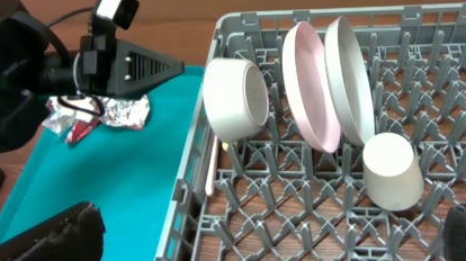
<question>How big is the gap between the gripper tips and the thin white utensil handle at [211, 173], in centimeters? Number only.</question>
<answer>44.6</answer>
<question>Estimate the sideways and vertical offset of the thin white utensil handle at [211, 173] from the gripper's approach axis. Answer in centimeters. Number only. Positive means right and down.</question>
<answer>[-9.0, 25.7]</answer>
